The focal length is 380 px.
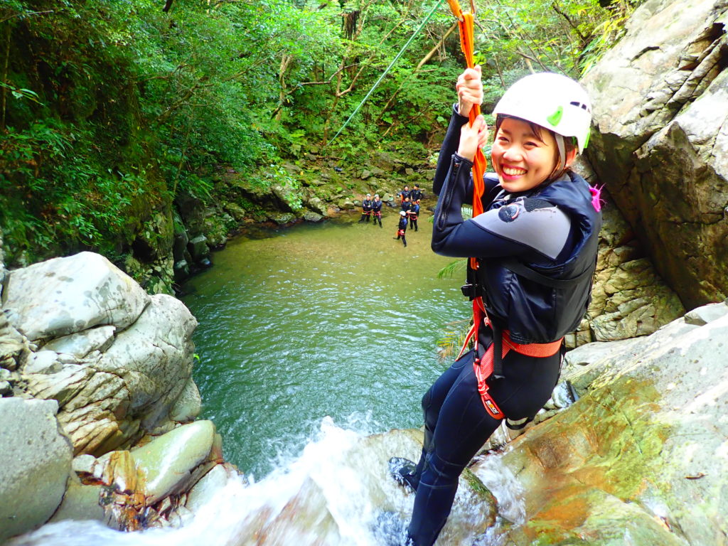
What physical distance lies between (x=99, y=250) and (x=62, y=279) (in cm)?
235

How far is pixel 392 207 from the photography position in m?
19.1

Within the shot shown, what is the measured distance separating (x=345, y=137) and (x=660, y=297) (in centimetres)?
1947

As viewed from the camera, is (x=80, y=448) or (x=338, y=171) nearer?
(x=80, y=448)

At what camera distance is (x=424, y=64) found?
892 inches

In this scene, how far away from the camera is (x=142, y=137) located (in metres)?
7.48

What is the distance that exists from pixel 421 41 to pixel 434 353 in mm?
21947

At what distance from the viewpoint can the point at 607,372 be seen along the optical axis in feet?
11.6

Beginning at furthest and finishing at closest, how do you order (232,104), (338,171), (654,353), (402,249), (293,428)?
1. (338,171)
2. (402,249)
3. (232,104)
4. (293,428)
5. (654,353)

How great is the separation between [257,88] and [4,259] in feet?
24.0

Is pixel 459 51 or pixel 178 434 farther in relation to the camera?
pixel 459 51

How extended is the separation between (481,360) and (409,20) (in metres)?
21.0

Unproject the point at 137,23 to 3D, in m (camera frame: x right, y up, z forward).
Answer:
(-3.69, 4.07, 6.14)

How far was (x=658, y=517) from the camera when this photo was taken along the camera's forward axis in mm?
1900

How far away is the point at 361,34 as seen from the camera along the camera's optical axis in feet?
61.3

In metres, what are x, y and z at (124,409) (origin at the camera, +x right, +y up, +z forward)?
(-2.38, -1.36, 3.75)

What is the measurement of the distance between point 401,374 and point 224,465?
3.34 m

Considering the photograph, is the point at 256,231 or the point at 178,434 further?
the point at 256,231

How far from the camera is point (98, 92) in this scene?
6.12m

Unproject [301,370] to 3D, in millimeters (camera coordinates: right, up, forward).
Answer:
(-1099, -1715, 6656)

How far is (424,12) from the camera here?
18359mm

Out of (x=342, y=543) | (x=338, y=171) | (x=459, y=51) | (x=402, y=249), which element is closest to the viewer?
(x=342, y=543)

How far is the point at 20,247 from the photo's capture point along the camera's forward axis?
4.21m
